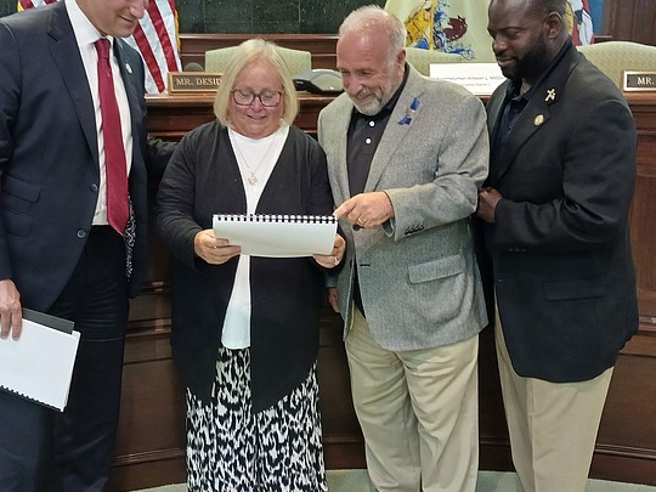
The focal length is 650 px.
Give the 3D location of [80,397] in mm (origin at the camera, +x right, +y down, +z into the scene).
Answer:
(-691, 424, 1790)

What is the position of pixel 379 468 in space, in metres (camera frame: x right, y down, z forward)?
(0.15, 0.68, 2.02)

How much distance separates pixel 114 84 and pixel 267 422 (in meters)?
1.03

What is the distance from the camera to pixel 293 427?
191 cm

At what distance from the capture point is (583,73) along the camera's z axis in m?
1.49

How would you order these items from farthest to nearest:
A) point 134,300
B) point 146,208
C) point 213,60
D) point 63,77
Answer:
point 213,60 → point 134,300 → point 146,208 → point 63,77

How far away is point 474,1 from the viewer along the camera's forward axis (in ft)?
13.9

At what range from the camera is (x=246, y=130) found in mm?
1700

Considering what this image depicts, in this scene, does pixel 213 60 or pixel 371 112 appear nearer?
pixel 371 112

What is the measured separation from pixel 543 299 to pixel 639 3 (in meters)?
4.82

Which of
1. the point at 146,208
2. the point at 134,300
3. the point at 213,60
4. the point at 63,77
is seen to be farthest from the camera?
the point at 213,60

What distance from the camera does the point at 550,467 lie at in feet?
5.53

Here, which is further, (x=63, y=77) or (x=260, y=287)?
(x=260, y=287)

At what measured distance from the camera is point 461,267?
1.69 meters

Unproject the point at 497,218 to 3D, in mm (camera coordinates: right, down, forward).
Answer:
(393, -66, 1543)

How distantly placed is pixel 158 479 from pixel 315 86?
1416 mm

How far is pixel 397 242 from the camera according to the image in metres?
1.67

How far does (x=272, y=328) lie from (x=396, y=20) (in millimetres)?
860

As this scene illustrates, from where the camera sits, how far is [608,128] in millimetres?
1416

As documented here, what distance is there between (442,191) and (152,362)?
113 centimetres

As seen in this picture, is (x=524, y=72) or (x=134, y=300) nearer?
(x=524, y=72)

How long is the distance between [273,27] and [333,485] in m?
3.12

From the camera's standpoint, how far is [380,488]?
2.03 m
